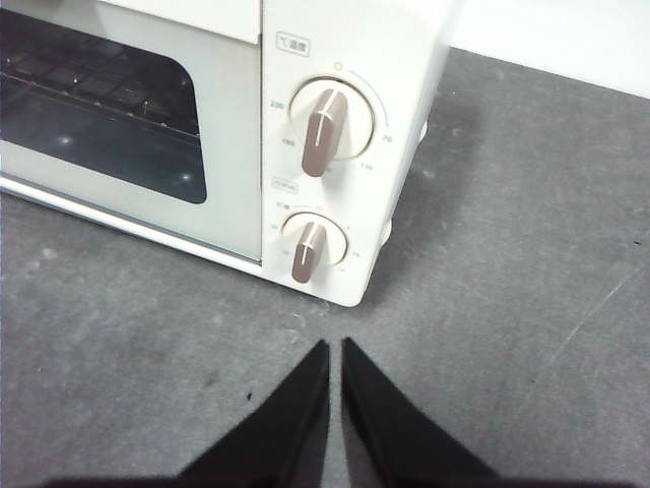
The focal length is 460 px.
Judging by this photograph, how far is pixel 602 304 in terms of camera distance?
34.3cm

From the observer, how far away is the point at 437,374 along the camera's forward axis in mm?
287

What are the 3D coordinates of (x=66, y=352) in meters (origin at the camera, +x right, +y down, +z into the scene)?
(-0.154, 0.063, 0.267)

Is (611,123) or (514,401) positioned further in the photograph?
(611,123)

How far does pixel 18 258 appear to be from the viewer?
30.5cm

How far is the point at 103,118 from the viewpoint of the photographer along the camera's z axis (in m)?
0.24

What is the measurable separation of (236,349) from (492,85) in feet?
1.46

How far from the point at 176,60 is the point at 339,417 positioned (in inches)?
7.97

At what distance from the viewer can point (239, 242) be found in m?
0.27

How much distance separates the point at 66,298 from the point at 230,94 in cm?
18.3

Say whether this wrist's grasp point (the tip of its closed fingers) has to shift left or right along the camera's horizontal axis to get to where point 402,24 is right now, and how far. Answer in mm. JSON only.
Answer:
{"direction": "right", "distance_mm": 22}

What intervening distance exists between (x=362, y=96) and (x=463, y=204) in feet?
0.80

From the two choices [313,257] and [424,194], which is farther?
[424,194]

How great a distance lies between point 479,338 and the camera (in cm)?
30.9

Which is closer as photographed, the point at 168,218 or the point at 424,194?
the point at 168,218

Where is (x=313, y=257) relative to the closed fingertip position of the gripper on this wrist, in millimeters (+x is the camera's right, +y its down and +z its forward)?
(-11, -22, 104)

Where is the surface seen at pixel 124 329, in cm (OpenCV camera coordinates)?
(-12.7, 5.3, 28.1)

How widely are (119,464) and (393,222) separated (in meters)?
0.25

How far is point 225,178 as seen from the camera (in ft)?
0.78

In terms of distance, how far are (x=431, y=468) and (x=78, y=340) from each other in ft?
0.87

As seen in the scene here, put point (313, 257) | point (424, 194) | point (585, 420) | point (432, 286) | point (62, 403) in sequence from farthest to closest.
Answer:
point (424, 194) → point (432, 286) → point (585, 420) → point (62, 403) → point (313, 257)

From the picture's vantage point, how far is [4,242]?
1.024 feet

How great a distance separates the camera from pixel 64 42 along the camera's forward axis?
21.2 cm

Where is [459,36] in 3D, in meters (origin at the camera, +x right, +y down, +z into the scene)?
(0.164, -0.269, 0.598)

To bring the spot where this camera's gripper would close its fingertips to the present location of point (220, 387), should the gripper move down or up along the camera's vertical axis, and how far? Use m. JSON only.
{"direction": "down", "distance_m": 0.054}

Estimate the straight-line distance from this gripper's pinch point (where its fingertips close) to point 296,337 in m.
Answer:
0.17

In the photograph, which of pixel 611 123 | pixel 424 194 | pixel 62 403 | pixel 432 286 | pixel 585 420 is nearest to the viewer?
pixel 62 403
